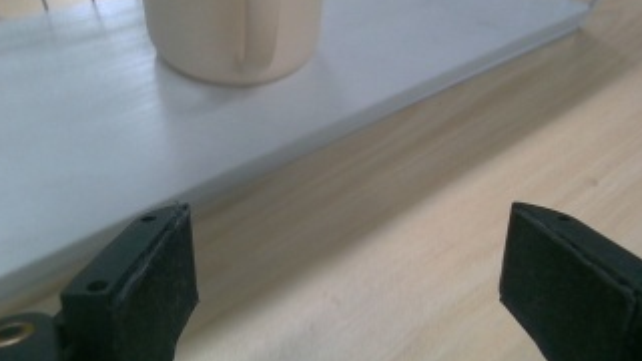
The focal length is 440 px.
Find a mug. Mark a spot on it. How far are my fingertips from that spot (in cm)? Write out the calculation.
Where the fingertips would meet: pixel (342, 231), depth ≈ 11.4 cm
Mug: pixel (231, 11), depth ≈ 17.1 cm
Forward = object depth − fingertip depth = 17.1 − 11.4 = 5.7 cm
Right of the fingertips ≈ -3.8 cm
Down from the fingertips ≈ -8.3 cm
Total distance = √(forward² + right² + down²) = √(5.7² + (-3.8)² + (-8.3)²) = 10.8 cm
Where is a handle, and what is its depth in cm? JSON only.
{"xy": [249, 63], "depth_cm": 17.1}
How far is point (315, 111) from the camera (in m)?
0.20
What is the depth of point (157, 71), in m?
0.21
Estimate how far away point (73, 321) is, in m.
0.06
